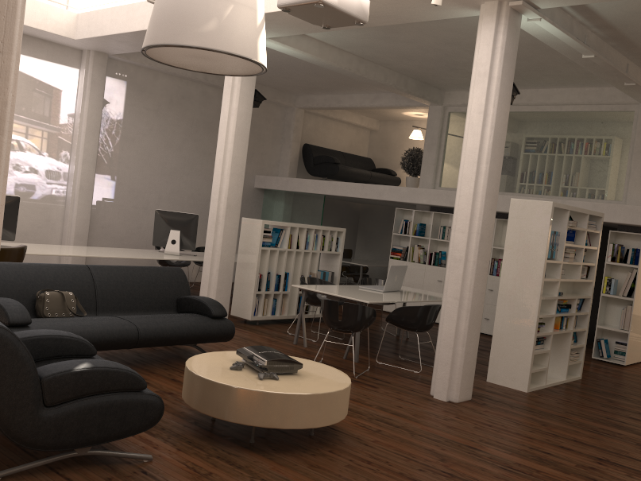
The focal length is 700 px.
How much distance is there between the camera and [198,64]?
7889 millimetres

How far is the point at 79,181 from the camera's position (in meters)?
15.0

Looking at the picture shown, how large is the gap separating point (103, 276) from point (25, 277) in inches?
42.1

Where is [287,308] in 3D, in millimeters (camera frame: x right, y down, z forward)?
(-612, 1267, 13214)

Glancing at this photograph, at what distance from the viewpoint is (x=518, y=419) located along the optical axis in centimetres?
845

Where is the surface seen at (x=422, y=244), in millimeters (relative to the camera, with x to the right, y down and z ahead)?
(2404, 93, 16592)

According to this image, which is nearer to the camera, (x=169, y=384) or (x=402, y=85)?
(x=169, y=384)

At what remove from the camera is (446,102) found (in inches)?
650

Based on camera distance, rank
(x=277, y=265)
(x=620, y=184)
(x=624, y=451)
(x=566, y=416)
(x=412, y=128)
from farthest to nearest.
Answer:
(x=412, y=128) > (x=620, y=184) > (x=277, y=265) > (x=566, y=416) > (x=624, y=451)

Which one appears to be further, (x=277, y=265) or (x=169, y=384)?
(x=277, y=265)

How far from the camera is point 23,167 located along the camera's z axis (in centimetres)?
1438

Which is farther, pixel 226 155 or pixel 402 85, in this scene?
pixel 402 85

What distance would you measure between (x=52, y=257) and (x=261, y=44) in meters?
9.48

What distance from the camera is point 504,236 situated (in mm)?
15258

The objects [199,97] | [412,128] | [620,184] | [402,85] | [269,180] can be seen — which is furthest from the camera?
[412,128]

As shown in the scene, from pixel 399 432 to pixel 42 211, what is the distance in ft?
34.1

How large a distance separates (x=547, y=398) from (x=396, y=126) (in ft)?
45.1

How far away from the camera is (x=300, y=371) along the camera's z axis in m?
6.97

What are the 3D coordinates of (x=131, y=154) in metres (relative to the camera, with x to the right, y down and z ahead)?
(-4.39, -1.99, 16.27)

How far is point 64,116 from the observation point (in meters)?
14.9

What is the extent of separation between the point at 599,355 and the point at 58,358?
35.8 feet

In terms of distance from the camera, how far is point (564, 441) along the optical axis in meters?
7.75

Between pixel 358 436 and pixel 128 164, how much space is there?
1108 centimetres
